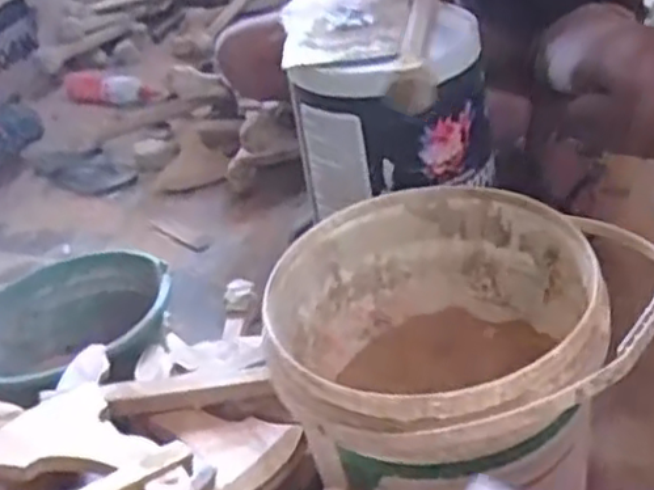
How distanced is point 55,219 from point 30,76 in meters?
0.492

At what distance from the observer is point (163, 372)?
0.938m

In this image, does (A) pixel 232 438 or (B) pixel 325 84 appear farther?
(B) pixel 325 84

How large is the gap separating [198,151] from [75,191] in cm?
24.7

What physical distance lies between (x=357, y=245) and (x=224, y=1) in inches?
59.23

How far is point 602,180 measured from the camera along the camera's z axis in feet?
4.574

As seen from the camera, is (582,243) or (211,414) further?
(211,414)

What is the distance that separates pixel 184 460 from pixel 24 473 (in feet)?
0.420

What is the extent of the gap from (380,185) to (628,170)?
494 millimetres

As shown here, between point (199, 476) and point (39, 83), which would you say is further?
point (39, 83)

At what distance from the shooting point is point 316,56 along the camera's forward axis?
1089mm

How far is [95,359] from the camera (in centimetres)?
91.2

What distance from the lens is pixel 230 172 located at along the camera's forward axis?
5.132 feet

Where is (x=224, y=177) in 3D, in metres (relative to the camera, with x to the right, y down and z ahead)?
(-0.186, -0.125, 1.579)

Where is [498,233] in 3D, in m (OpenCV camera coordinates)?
(0.174, -0.011, 0.836)

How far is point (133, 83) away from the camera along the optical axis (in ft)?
6.402

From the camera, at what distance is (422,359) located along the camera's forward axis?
92.3 cm

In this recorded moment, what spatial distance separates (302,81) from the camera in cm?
109.6

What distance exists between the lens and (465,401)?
2.029 feet

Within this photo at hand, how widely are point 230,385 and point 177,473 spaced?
0.614 ft

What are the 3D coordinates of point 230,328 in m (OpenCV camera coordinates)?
(-0.135, 0.118, 1.212)

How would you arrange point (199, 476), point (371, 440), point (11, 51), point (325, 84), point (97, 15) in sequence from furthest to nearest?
point (97, 15) → point (11, 51) → point (325, 84) → point (199, 476) → point (371, 440)

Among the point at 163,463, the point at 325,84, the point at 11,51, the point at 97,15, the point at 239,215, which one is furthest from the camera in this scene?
the point at 97,15
